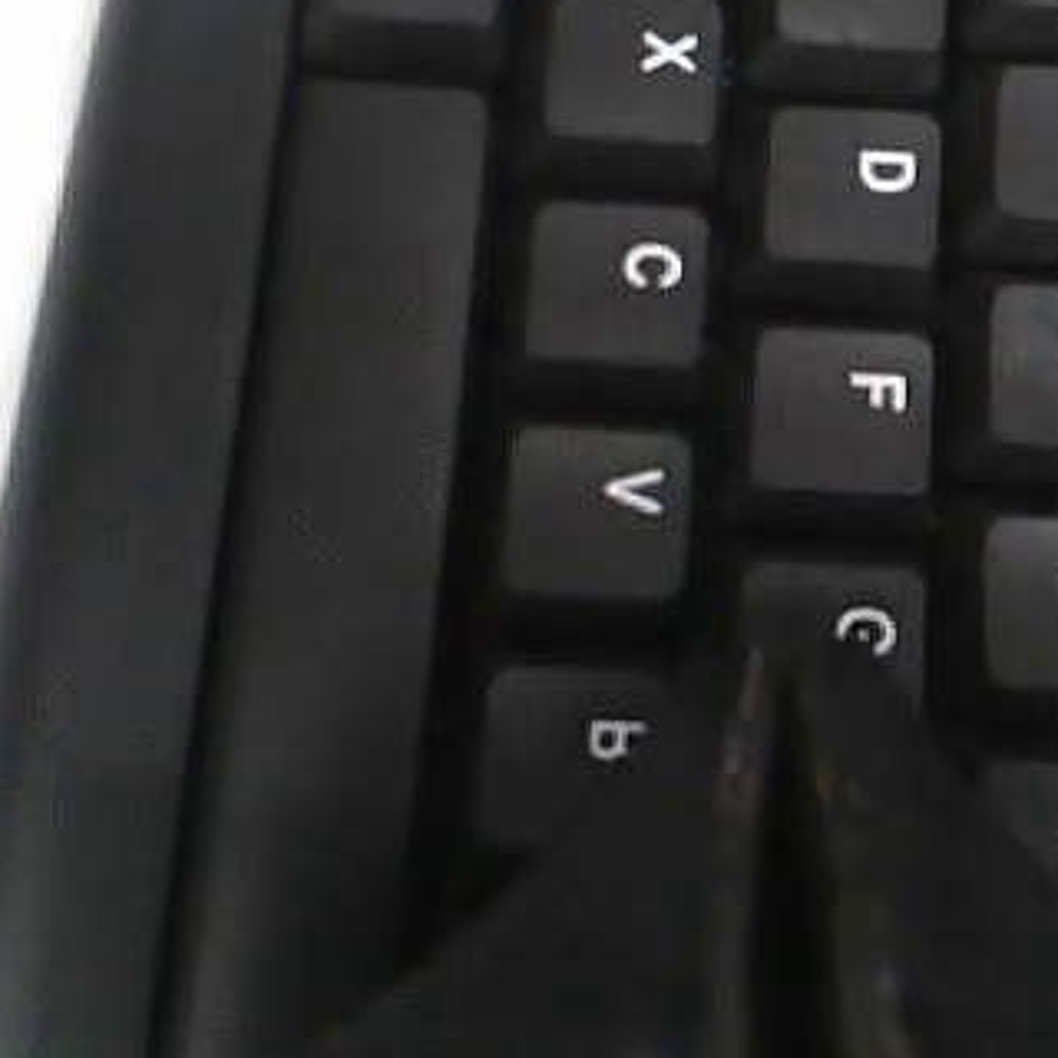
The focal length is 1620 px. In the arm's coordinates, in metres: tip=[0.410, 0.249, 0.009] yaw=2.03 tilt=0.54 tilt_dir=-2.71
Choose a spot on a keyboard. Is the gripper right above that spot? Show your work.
Keyboard: pixel (1046, 190)
Spot straight below the gripper: (780, 842)
Gap right in the image ≈ 0.021 m
Gap up in the image ≈ 0.052 m
Image right, in the arm's axes = (cos(yaw), sin(yaw)) = (cos(2.03), sin(2.03)) = (-0.443, 0.896)
Image up, in the arm's axes = (-sin(yaw), cos(yaw)) = (-0.896, -0.443)
Move = gap right × image right + gap up × image up = 0.021 × (-0.443, 0.896) + 0.052 × (-0.896, -0.443) = (-0.056, -0.004) m
Goal = tip + move = (0.410, 0.249) + (-0.056, -0.004) = (0.354, 0.245) m
Length of the move = √((-0.056)² + (-0.004)²) = 0.056 m
Lined up (within 0.02 m)? 0.056 ≥ 0.02, so no
